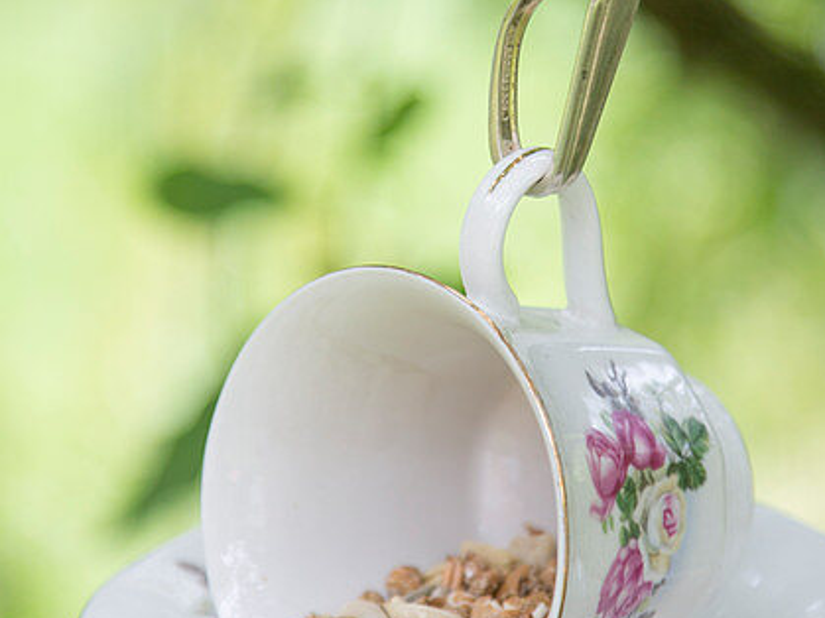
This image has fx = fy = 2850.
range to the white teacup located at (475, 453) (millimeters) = 546
